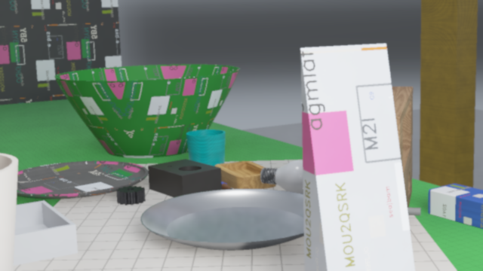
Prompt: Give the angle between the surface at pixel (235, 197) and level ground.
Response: ~30°.

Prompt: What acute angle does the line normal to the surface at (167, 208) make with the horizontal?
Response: ~58°.

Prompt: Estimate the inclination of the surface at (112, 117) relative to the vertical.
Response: ~30°.

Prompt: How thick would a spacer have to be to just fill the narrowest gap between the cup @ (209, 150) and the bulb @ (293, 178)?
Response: ~9 cm.

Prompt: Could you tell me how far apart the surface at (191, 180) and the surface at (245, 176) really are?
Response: ~6 cm.

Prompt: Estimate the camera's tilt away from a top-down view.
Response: ~80°.

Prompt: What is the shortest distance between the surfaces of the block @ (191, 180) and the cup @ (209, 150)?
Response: ~3 cm.

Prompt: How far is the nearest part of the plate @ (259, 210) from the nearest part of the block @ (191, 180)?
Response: ~4 cm.

